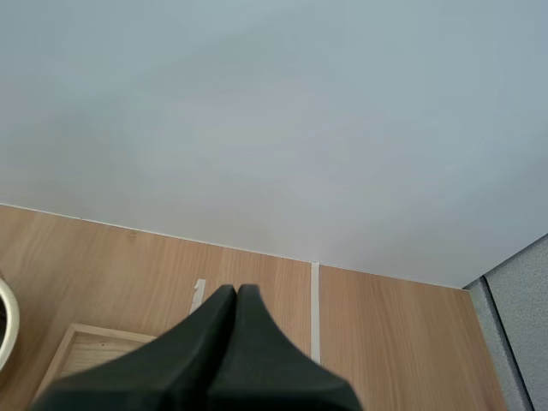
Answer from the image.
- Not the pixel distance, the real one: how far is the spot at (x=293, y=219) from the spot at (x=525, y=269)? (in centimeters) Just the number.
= 33.0
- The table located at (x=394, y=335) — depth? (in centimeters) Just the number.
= 47.4
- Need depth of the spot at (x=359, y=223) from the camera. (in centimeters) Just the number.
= 43.5
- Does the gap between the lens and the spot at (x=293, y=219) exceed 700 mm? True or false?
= False.
